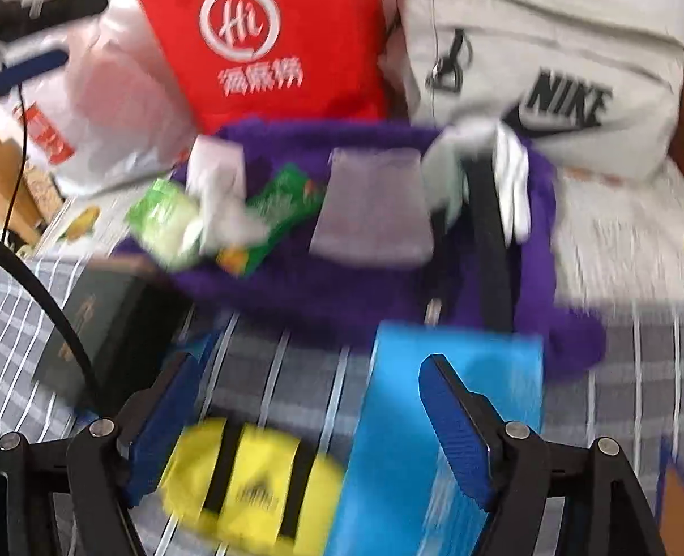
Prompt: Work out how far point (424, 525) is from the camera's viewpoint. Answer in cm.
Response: 11.4cm

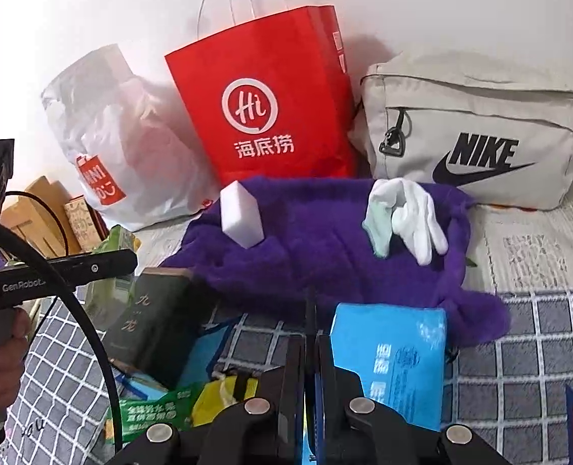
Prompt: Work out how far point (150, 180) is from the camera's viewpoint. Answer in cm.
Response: 46.7cm

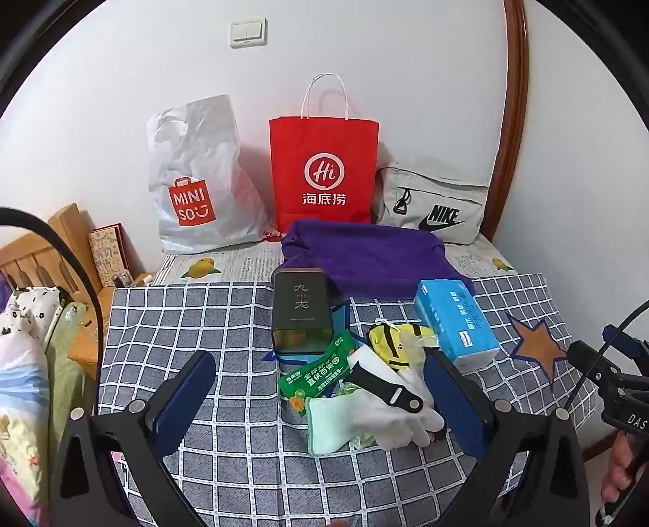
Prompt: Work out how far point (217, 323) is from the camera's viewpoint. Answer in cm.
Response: 37.4cm

